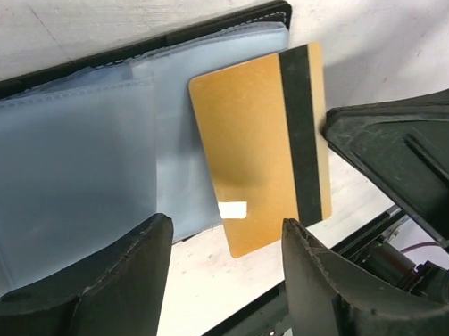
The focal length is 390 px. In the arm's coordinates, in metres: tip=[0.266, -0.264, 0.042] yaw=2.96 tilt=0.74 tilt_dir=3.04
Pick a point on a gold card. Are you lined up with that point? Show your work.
Gold card: pixel (260, 108)
Where the gripper would land if lowered vertically: (185, 187)
Error right in the image ≈ 0.032 m
Error up in the image ≈ 0.031 m
Image right, in the arm's axes = (cos(yaw), sin(yaw)) = (cos(2.96), sin(2.96)) = (-0.984, 0.181)
Image up, in the arm's axes = (-sin(yaw), cos(yaw)) = (-0.181, -0.984)
Move = error right * image right + error up * image up = 0.032 * (-0.984, 0.181) + 0.031 * (-0.181, -0.984) = (-0.037, -0.025) m
Goal = tip + move = (0.266, -0.264) + (-0.037, -0.025) = (0.229, -0.289) m
Distance to move = sqrt((-0.037)^2 + (-0.025)^2) = 0.045 m
Lined up (within 0.02 m)? 0.045 >= 0.02, so no
